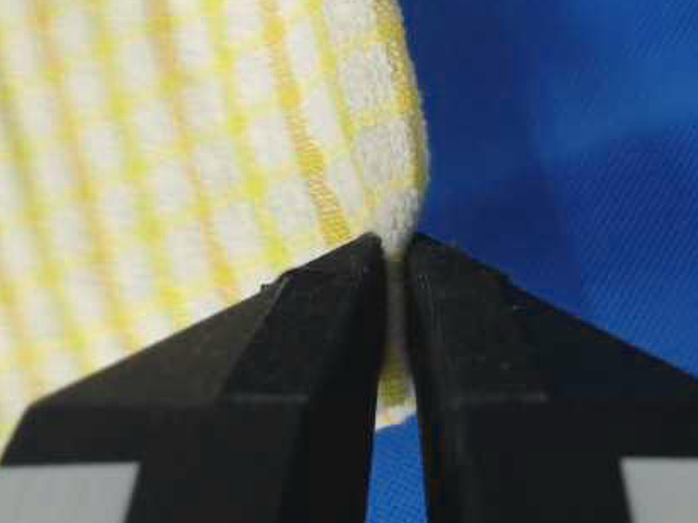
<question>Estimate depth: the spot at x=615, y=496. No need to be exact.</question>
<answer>8 centimetres.</answer>
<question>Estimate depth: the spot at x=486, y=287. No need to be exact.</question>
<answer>12 centimetres.</answer>
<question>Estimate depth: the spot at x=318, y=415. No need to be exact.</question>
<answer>9 centimetres.</answer>
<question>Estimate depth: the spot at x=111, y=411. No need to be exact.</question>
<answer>8 centimetres.</answer>
